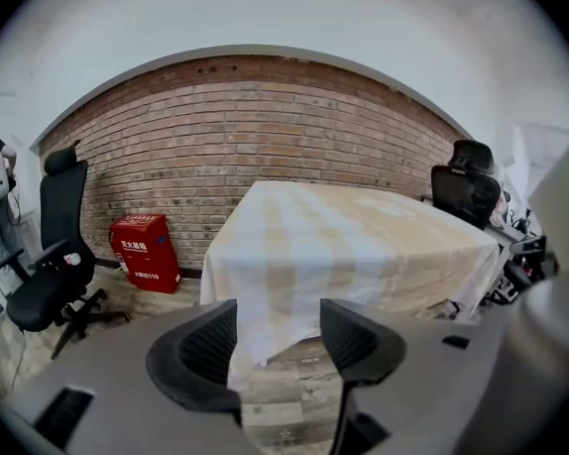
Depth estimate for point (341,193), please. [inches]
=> 19.8 inches or so.
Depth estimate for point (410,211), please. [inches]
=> 14.5 inches or so.
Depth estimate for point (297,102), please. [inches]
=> 26.3 inches or so.
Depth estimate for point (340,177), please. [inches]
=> 34.2 inches or so.
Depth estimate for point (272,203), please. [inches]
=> 12.8 inches or so.
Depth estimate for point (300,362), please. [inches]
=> 23.0 inches or so.
